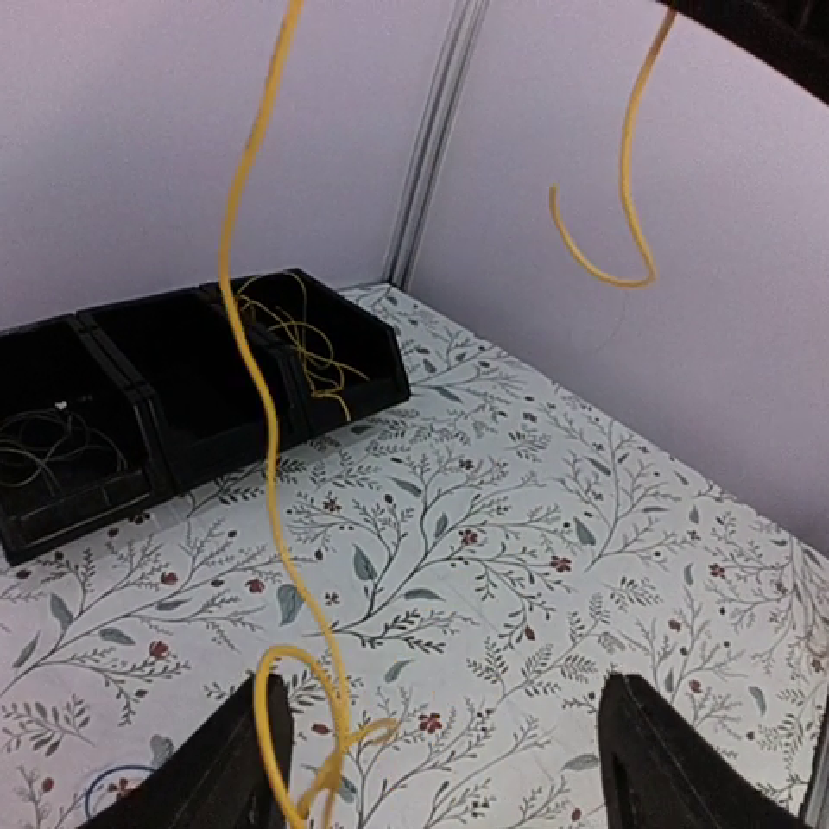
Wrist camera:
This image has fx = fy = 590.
**Question:** how far ahead along the gripper direction is the black plastic three-compartment bin seen at [94, 413]
**Answer:** 32 cm

**Question:** For alignment with the black tray seen at [44, 367], would you move the gripper left or right?
**Answer:** left

**Question:** Is the black plastic three-compartment bin seen at [94, 413] on the left or right of the gripper as seen in the photo?
**Answer:** left

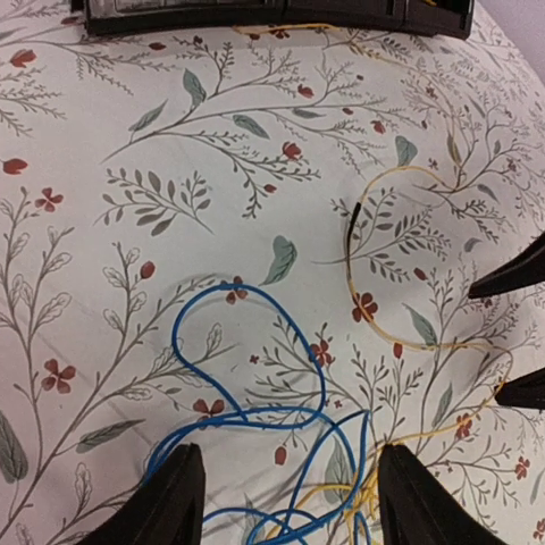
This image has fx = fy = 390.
**Question:** how far ahead along the gripper direction is the black three-compartment tray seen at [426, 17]
**Answer:** 29 cm

**Question:** For alignment with the black three-compartment tray, would you move the gripper left or right?
**Answer:** right

